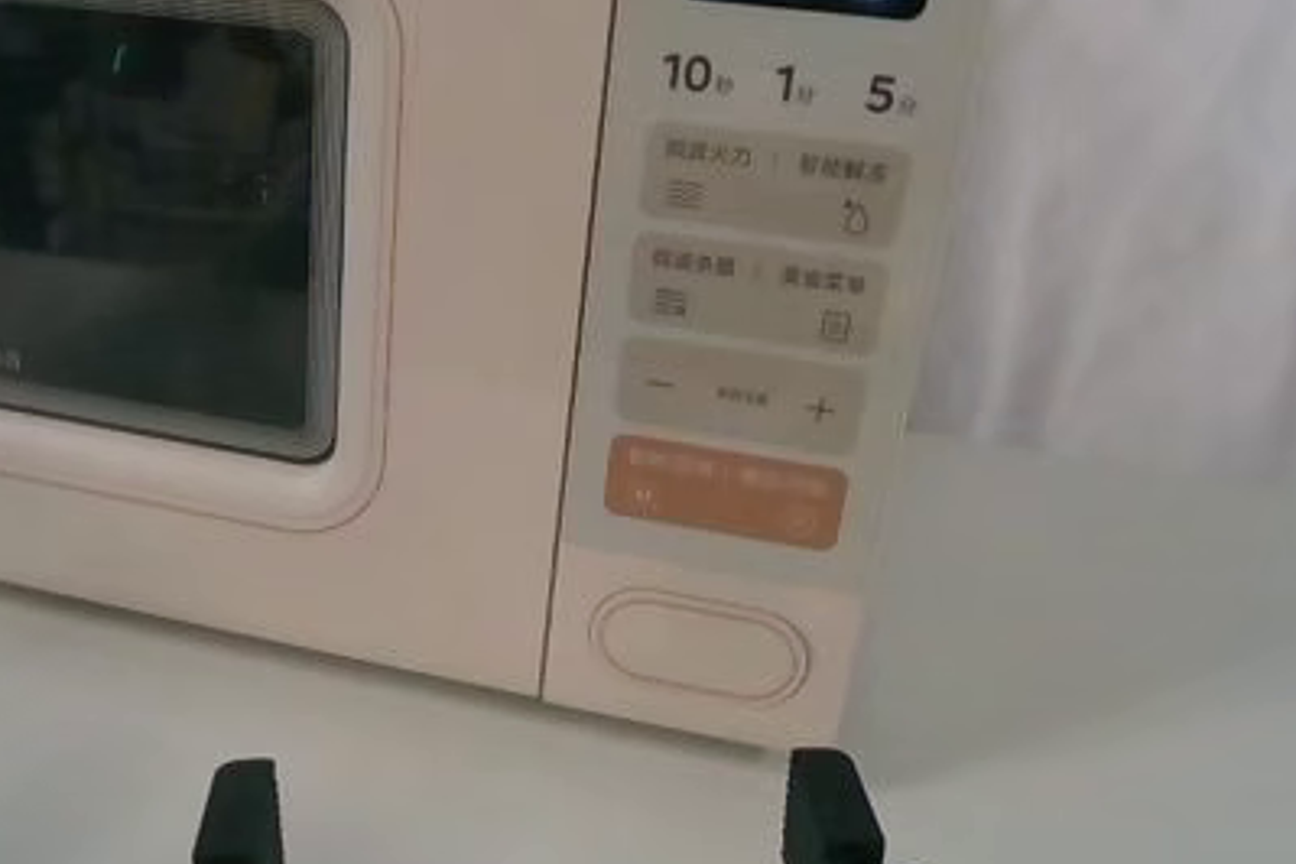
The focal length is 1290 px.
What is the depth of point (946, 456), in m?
0.557
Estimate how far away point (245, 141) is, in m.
0.323
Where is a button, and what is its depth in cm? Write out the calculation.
Position in the image: (664, 638)
Opposite edges: (591, 627), (806, 665)
Size in the image = √((806 − 591)² + (665 − 627)²) = 218 px
True size ≈ 5.6 cm
Distance = focal length × true size ÷ size in the image = 1290 × 5.6 ÷ 218 = 33.1 cm
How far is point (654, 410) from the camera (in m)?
0.317
